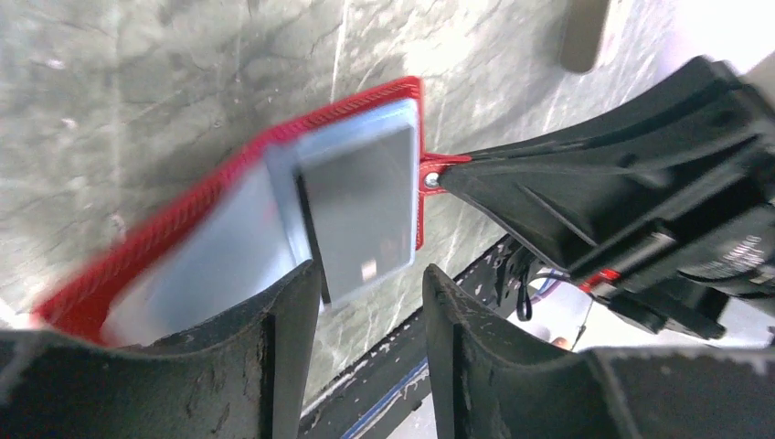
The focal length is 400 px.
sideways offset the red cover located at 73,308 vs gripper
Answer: 3.7 inches to the left, approximately.
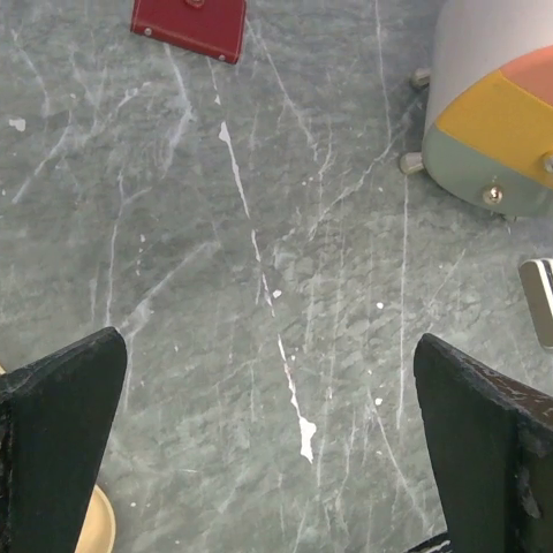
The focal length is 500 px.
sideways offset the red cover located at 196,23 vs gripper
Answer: 3.4 inches to the left, approximately.
